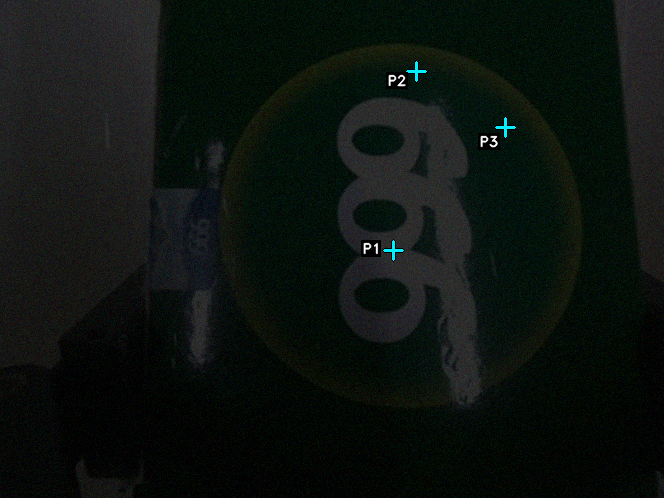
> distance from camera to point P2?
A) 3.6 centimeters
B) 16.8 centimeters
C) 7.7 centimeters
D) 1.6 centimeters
C
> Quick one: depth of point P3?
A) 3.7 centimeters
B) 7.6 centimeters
B
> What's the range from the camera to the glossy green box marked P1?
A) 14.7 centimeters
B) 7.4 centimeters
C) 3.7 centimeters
B
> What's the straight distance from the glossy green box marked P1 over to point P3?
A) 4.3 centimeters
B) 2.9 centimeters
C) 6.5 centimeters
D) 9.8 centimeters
B
